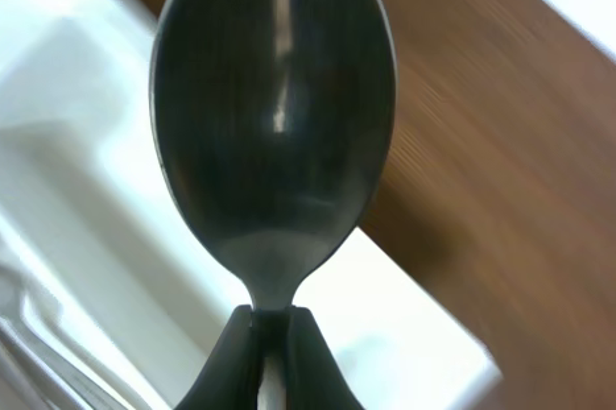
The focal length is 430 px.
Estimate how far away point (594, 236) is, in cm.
23.6
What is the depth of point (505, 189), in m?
0.243
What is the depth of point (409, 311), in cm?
18.8
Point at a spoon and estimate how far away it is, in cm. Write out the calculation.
Location: (275, 66)
Opposite edges: (164, 172), (379, 172)
Size in pixels = 379 - 164 = 215 px
True size: about 4.7 cm
Distance from the camera = focal length * true size / size in pixels = 430 * 4.7 / 215 = 9.4 cm
